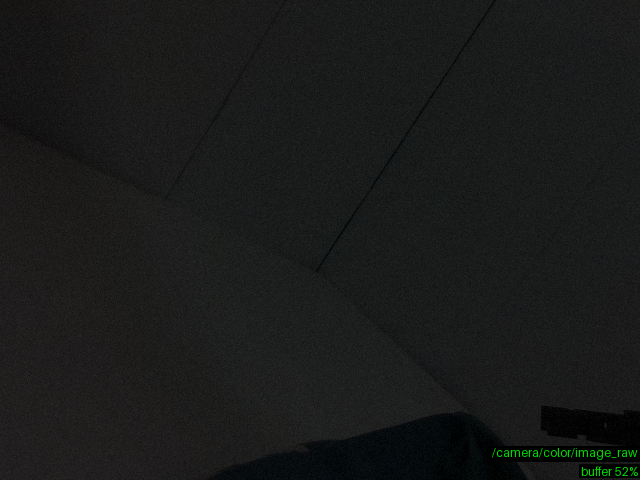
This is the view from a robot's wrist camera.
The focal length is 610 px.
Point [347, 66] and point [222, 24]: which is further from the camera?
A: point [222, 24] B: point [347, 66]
B
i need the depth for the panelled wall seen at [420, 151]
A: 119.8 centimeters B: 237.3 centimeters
A
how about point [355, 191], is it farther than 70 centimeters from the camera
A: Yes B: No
A
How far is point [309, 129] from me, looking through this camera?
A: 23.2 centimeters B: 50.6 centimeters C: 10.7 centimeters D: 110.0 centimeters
D
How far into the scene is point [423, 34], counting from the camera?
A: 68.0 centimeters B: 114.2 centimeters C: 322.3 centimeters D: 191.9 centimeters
B
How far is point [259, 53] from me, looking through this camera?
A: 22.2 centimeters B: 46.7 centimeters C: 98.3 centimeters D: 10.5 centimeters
C
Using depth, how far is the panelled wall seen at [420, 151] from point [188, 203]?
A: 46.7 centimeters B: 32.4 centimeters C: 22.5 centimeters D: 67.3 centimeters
A
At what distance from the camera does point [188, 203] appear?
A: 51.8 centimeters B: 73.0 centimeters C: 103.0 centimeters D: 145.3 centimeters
C
